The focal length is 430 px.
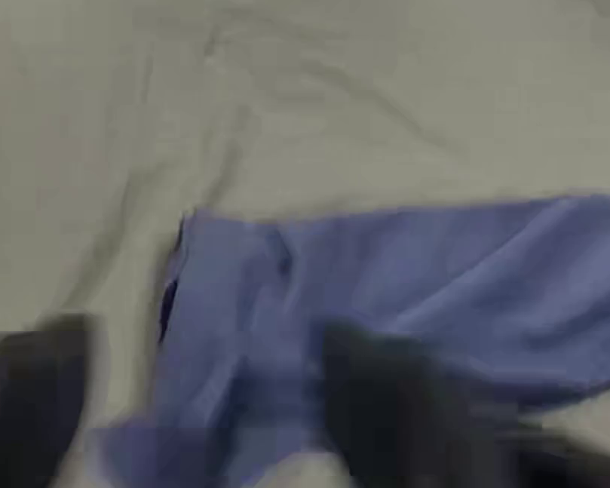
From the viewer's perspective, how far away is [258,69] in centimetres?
31.7

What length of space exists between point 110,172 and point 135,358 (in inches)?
4.50

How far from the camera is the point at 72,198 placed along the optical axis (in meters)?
0.220

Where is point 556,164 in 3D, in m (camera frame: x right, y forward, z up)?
(0.230, 0.349, 0.057)

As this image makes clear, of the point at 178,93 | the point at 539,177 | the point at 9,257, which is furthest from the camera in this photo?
the point at 539,177

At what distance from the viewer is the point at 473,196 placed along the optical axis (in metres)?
0.300

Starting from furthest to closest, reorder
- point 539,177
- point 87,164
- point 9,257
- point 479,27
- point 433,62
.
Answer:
point 479,27, point 433,62, point 539,177, point 87,164, point 9,257

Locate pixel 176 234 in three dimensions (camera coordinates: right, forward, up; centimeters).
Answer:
(-7.0, 22.8, 0.4)

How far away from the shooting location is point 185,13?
1.111ft

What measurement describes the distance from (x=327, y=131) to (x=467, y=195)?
0.365ft

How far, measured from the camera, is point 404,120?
1.069 feet

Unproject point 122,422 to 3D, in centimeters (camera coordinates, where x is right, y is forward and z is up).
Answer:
(-7.4, 16.9, -8.2)

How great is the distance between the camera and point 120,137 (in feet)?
0.817

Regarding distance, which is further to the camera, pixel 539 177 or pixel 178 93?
pixel 539 177

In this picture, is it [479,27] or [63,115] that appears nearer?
[63,115]

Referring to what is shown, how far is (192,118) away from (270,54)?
0.343 ft

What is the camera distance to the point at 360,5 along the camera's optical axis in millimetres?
414

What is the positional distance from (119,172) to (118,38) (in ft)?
0.480

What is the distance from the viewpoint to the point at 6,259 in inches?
7.50

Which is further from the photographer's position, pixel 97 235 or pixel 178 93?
pixel 178 93

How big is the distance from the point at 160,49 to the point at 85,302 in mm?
218

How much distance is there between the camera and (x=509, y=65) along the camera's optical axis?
42.3cm

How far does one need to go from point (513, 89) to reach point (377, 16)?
6.42 inches
